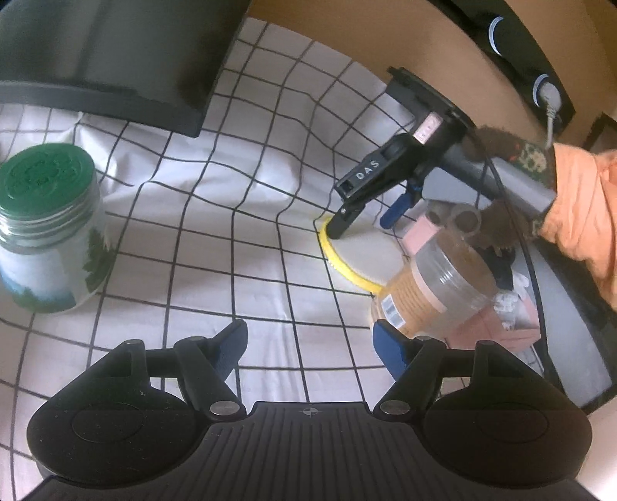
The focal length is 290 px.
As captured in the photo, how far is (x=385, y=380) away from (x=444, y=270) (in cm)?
10.1

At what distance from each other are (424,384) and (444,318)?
16.3cm

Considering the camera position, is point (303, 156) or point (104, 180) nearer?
point (104, 180)

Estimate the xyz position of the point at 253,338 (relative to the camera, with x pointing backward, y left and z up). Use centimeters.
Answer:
(-19.2, 3.6, -6.0)

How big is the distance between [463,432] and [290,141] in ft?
0.946

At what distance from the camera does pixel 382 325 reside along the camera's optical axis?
0.412ft

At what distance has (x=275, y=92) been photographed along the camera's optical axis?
0.895 feet

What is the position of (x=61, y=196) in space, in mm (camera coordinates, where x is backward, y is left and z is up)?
(-99, 116, 26)

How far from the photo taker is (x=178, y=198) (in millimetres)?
241

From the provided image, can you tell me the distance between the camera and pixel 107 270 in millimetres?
150

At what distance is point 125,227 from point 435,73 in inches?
15.83

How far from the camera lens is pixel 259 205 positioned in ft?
0.924

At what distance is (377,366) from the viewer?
221 mm

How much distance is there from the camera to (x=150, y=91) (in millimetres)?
152

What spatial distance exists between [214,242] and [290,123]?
5.86 inches

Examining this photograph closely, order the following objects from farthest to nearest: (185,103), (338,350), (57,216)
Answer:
1. (338,350)
2. (185,103)
3. (57,216)

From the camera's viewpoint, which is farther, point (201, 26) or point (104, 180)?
point (104, 180)

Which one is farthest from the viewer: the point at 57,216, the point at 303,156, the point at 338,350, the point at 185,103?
the point at 303,156

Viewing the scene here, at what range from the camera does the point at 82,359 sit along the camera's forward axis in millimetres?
121

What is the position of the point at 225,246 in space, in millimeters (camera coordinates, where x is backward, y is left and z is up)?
(-241, 69, 4)

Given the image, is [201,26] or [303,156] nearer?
[201,26]

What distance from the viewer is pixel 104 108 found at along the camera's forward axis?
149 millimetres

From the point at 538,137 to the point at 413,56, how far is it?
321 millimetres
